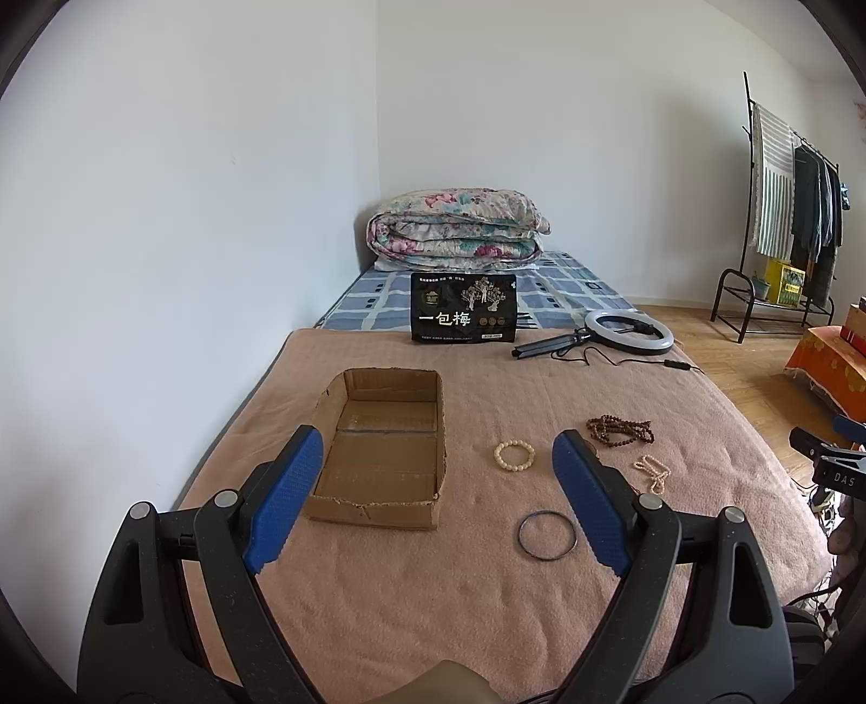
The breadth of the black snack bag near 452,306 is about 15.0cm.
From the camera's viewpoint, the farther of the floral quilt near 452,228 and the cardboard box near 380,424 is the floral quilt.
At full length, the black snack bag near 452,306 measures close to 23.3cm.
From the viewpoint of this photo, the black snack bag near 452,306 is 72.1cm away.
